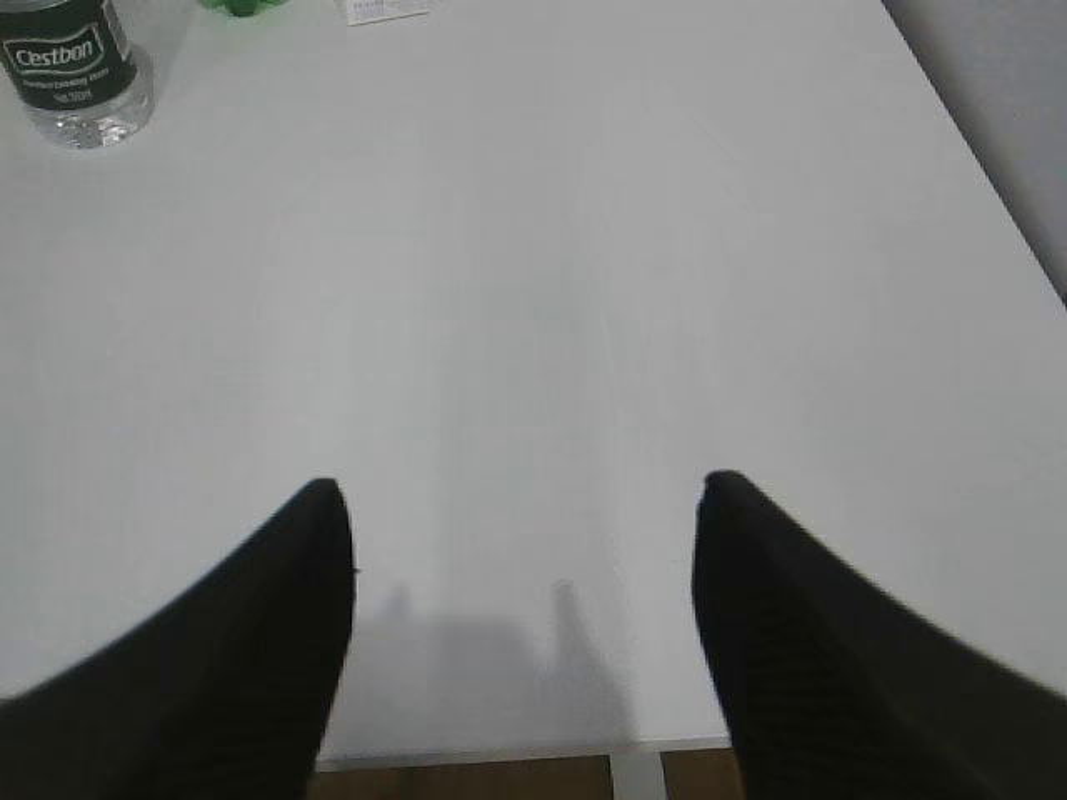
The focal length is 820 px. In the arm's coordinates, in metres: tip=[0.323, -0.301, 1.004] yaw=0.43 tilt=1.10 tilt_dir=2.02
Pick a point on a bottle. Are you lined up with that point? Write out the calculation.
Bottle: pixel (84, 84)
Spot straight below the gripper: (543, 788)
Offset right in the image ≈ -0.195 m
Offset up in the image ≈ 0.278 m
Image right, in the arm's axes = (cos(yaw), sin(yaw)) = (cos(0.43), sin(0.43)) = (0.909, 0.417)
Image up, in the arm's axes = (-sin(yaw), cos(yaw)) = (-0.417, 0.909)
Move = offset right · image right + offset up · image up = -0.195 · (0.909, 0.417) + 0.278 · (-0.417, 0.909) = (-0.293, 0.171) m
Target = tip + move = (0.323, -0.301) + (-0.293, 0.171) = (0.030, -0.130) m
Distance to move = √((-0.293)² + 0.171²) = 0.339 m
Lined up (within 0.02 m)? 0.339 ≥ 0.02, so no
